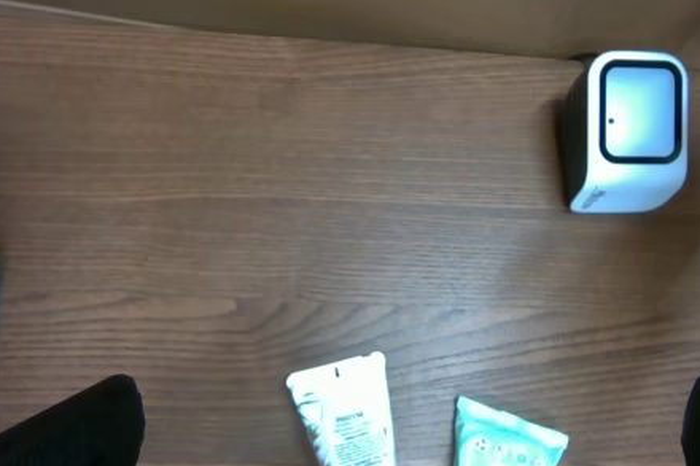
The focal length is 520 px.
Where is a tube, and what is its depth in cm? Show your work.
Pixel: (341, 388)
Edges: (309, 438), (391, 428)
Apparent span = √((391 - 309)² + (438 - 428)²) = 83 px
Actual span ≈ 6.0 cm
Distance from the camera = focal length · actual span / apparent span = 520 · 6.0 / 83 = 37.6 cm
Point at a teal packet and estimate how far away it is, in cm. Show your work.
Pixel: (509, 450)
Edges: (457, 451), (560, 457)
Apparent span = √((560 - 457)² + (457 - 451)²) = 103 px
Actual span ≈ 8.1 cm
Distance from the camera = focal length · actual span / apparent span = 520 · 8.1 / 103 = 40.9 cm
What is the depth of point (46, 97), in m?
0.450
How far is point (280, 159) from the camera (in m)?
0.460
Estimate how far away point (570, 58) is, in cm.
52.9
